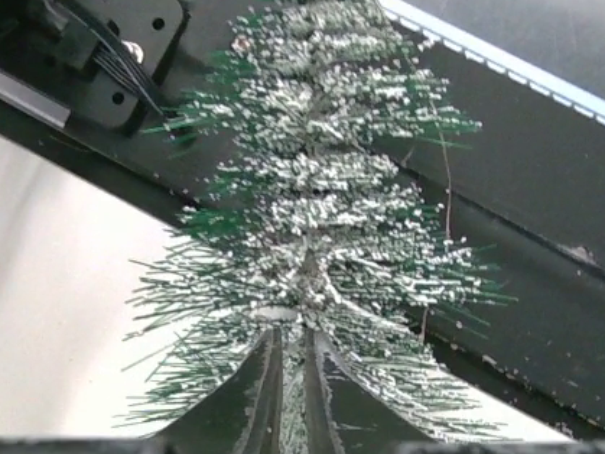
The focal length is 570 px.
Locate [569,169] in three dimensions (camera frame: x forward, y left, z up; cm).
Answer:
(25.7, -12.0, 2.5)

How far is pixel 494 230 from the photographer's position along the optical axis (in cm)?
25.8

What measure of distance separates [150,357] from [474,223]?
16.7cm

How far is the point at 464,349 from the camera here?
256 mm

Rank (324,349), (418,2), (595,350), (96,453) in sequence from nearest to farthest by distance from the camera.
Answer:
(96,453), (324,349), (595,350), (418,2)

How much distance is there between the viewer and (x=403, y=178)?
266 mm

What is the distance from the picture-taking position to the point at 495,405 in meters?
0.254

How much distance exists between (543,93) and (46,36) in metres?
0.237

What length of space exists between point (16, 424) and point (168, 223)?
12.7 cm

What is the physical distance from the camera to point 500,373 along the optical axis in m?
0.255

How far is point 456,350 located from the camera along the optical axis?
25.9cm

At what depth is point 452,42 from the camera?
0.270 meters

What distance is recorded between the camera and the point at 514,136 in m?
0.261

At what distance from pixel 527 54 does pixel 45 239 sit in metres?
0.249

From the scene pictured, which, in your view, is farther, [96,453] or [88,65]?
[88,65]

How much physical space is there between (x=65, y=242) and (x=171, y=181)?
0.206ft

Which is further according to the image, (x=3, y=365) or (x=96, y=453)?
(x=3, y=365)

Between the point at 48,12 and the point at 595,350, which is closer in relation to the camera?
the point at 595,350

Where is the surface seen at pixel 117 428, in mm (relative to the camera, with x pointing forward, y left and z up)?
(269, 91, -99)

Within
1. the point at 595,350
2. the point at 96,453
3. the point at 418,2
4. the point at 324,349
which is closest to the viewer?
the point at 96,453

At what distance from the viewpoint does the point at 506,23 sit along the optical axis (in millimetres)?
269

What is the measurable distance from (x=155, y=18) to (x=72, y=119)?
65mm

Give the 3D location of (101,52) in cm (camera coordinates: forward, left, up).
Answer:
(27.6, 9.6, 8.3)
